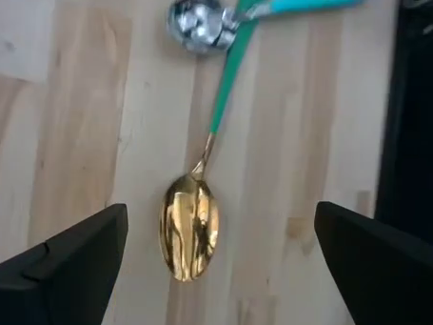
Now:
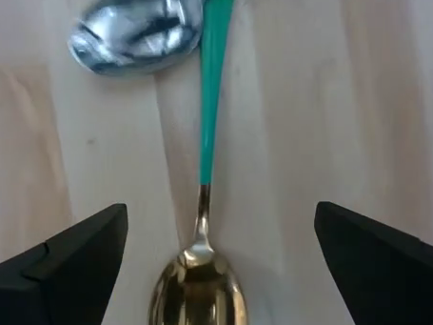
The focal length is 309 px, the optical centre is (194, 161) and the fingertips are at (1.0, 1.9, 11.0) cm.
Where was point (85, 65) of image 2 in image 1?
[169, 30]
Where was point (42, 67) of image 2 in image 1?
[129, 22]
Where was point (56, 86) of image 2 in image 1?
[135, 38]
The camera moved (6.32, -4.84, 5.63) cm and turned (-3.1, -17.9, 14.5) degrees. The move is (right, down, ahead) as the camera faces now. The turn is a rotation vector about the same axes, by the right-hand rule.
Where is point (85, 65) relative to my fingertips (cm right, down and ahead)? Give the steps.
In image 1: (169, 30)
Lens distortion: small
Without the rotation = (169, 30) rotated by (3.1, 17.9, -14.5) degrees = (231, 7)
Shift in x = 231 − 85 = 146 px
Pixels from centre = 231 − 194 = 37 px
Depth = (focal length × move right − pixels from centre × move ahead) / shift = (309 × 6.32 − 37 × 5.63) / 146 = (1952.88 − 208.31) / 146 = 1744.57 / 146 = 11.9 cm
Right of the camera = (x − centre x) × depth / focal length = (85 − 194) × 11.9 / 309 = -4.2 cm
Down from the camera = (y − centre y) × depth / focal length = (65 − 161) × 11.9 / 309 = -3.7 cm
Offset = (right, down, depth) − fingertips = (-4.2, -3.7, 11.9) − (1.0, 1.9, 11.0) = (-5.2, -5.6, 0.9) cm
If I closed now, would that point be between the fingertips? no
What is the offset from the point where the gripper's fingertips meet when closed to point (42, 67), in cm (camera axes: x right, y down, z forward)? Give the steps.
In image 1: (129, 22)
Lens distortion: small
Without the rotation = (129, 22) rotated by (3.1, 17.9, -14.5) degrees = (191, 15)
Shift in x = 191 − 42 = 149 px
Pixels from centre = 191 − 194 = -3 px
Depth = (focal length × move right − pixels from centre × move ahead) / shift = (309 × 6.32 − (-3) × 5.63) / 149 = (1952.88 − (-16.89)) / 149 = 1969.77 / 149 = 13.2 cm
Right of the camera = (x − centre x) × depth / focal length = (42 − 194) × 13.2 / 309 = -6.5 cm
Down from the camera = (y − centre y) × depth / focal length = (67 − 161) × 13.2 / 309 = -4.0 cm
Offset = (right, down, depth) − fingertips = (-6.5, -4.0, 13.2) − (1.0, 1.9, 11.0) = (-7.5, -5.9, 2.2) cm
If I closed now, would that point be between the fingertips? no
